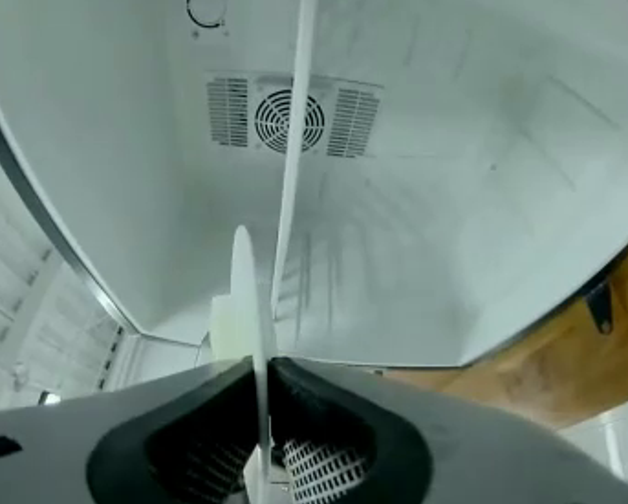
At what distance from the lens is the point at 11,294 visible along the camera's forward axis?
1.692 metres

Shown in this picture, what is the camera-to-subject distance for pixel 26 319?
175.1cm

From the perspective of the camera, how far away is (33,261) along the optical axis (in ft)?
6.355

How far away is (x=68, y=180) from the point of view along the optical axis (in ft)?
0.727

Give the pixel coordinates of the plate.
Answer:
[244, 297]

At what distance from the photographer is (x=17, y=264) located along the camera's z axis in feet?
5.682

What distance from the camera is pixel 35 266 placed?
6.488 ft

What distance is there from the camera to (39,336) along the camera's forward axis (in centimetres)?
208.0

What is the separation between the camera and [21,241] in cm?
173.7
